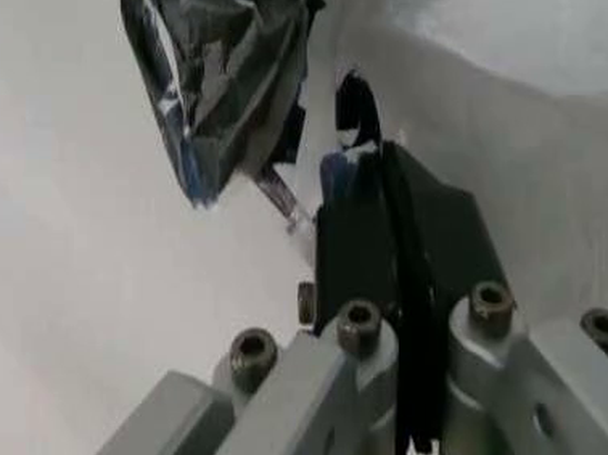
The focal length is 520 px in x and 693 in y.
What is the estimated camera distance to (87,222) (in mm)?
250

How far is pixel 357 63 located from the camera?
0.134 metres

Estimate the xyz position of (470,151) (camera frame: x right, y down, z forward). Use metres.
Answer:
(0.043, -0.015, 0.132)

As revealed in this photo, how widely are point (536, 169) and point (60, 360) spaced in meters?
0.345

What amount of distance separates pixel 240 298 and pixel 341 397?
0.147m

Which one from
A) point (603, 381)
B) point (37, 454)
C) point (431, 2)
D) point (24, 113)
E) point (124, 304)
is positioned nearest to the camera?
point (603, 381)

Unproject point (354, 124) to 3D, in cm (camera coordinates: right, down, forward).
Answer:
(1.4, -2.1, 13.9)

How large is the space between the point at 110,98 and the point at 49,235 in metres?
0.112

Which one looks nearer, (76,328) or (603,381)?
(603,381)

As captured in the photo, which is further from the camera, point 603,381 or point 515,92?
point 515,92

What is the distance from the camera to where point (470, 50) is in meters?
0.118

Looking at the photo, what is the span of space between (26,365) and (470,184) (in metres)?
0.395

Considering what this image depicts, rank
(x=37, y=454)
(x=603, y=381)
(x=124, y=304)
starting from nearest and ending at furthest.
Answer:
(x=603, y=381), (x=124, y=304), (x=37, y=454)

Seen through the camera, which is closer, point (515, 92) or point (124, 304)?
point (515, 92)

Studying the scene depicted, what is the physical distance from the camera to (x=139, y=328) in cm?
28.5

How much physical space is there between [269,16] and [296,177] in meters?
0.057

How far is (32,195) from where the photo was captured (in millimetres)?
262

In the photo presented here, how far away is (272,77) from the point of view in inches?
4.53

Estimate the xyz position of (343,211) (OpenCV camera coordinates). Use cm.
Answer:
(0.9, -0.3, 11.6)

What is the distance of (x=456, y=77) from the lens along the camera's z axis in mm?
123

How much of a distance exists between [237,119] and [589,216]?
0.286ft

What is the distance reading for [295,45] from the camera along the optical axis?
0.116 meters

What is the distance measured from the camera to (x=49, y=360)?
0.385 metres
